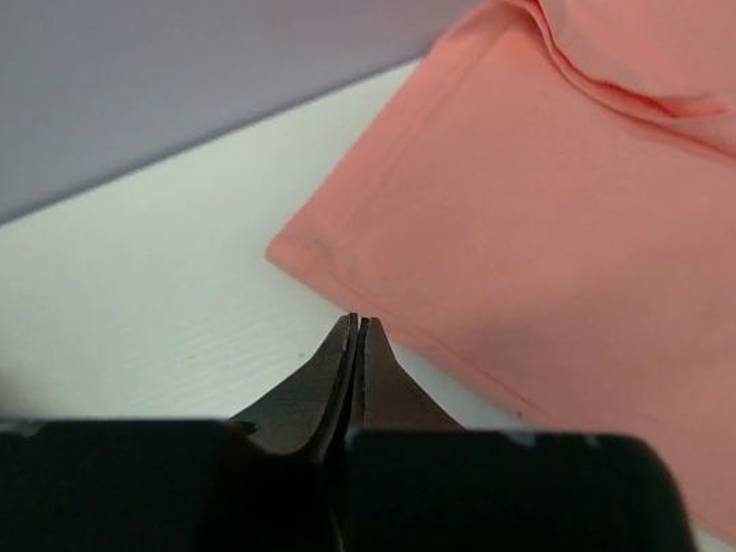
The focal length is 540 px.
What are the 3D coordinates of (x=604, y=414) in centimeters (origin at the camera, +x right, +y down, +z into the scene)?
(10.8, 6.3, 24.2)

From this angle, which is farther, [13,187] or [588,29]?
[588,29]

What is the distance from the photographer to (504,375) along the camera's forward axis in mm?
247

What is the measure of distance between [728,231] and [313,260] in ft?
0.68

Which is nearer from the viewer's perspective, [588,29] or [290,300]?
[290,300]

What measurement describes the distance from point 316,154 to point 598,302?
0.522 feet

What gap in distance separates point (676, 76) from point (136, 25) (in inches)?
10.63

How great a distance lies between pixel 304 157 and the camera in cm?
28.1

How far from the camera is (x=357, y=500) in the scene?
3.1 centimetres

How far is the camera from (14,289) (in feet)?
0.89

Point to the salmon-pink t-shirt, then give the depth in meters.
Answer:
(591, 232), 0.263 meters

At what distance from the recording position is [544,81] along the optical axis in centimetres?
28.3

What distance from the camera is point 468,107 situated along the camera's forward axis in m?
0.28

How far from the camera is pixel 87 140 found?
258 mm

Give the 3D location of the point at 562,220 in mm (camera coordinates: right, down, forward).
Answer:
(97, -28, 265)

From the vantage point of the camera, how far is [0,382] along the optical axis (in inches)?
10.22

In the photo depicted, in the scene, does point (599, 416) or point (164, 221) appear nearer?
point (599, 416)
